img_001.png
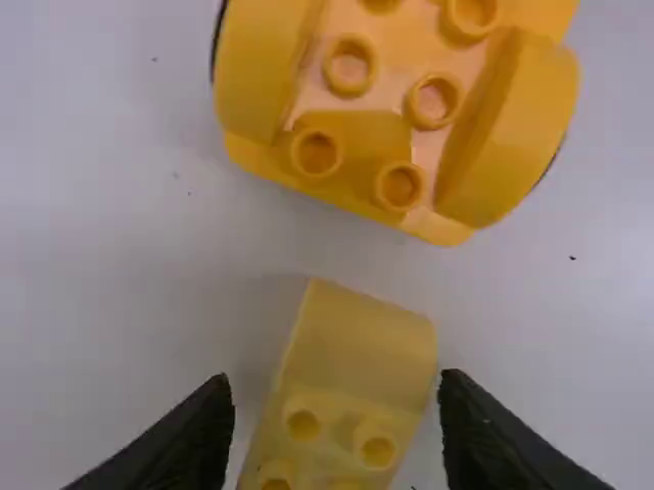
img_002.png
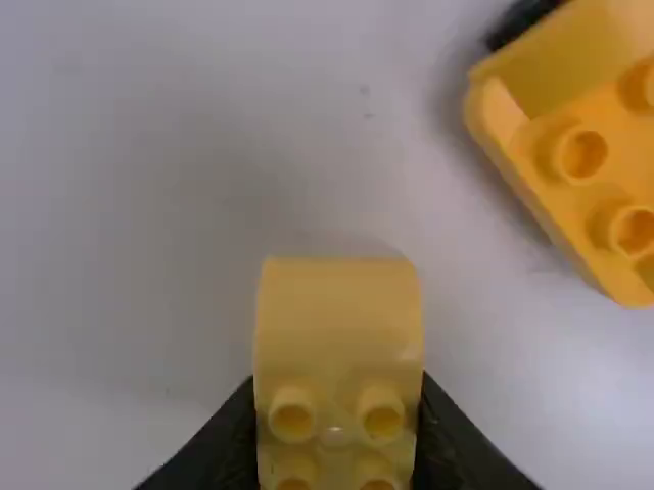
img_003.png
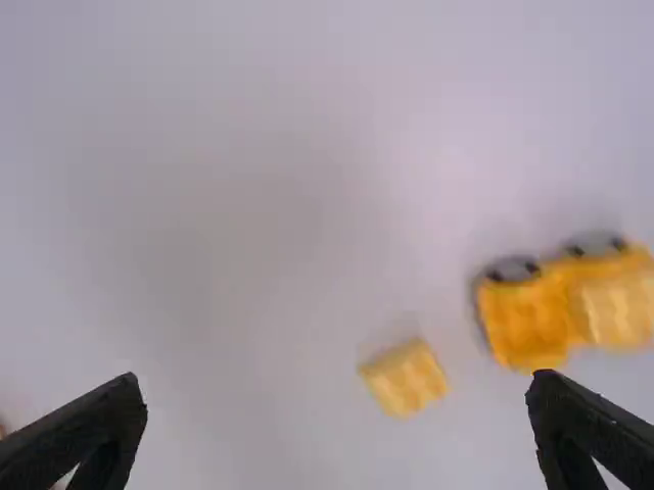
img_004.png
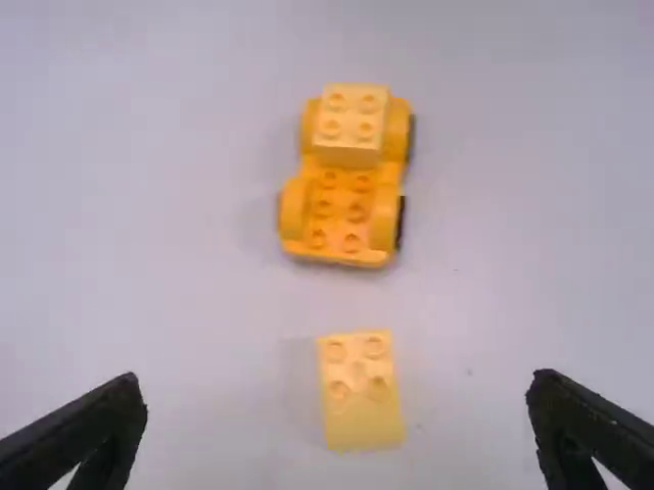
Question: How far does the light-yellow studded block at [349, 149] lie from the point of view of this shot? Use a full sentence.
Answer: From the lens, the light-yellow studded block at [349, 149] is about 0.184 metres away.

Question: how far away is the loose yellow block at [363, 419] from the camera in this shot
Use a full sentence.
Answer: Along the camera's viewing axis, the loose yellow block at [363, 419] is 0.159 metres out.

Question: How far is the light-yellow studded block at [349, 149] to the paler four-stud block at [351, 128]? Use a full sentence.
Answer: The light-yellow studded block at [349, 149] and the paler four-stud block at [351, 128] are 0.011 metres apart.

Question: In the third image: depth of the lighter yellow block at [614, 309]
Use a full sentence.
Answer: By my estimate, the lighter yellow block at [614, 309] is 0.207 metres from the camera.

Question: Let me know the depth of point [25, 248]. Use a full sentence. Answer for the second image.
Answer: Point [25, 248] lies at roughly 0.086 metres from the camera.

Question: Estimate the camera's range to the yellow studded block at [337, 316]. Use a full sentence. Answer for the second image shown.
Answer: The depth of the yellow studded block at [337, 316] is 0.071 metres.

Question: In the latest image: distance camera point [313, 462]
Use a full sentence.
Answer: The distance between the lens and point [313, 462] is 0.174 metres.

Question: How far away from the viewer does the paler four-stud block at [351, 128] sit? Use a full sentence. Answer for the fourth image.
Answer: The range from the camera to the paler four-stud block at [351, 128] is 0.186 metres.

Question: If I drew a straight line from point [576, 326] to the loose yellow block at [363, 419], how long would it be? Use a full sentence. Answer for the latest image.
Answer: Point [576, 326] and the loose yellow block at [363, 419] sit about 0.107 metres from each other.

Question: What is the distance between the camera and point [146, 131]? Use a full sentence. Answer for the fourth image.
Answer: Point [146, 131] has a depth from the camera of 0.249 metres.

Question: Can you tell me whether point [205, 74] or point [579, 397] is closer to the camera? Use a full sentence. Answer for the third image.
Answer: In the depth comparison of point [205, 74] and point [579, 397], the closer one is point [579, 397].

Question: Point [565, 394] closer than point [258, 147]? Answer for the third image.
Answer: Yes.

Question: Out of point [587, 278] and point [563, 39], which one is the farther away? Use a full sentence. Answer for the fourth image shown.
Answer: Out of point [587, 278] and point [563, 39], the one further from the camera is point [563, 39].

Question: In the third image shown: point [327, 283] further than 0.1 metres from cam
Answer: Yes.

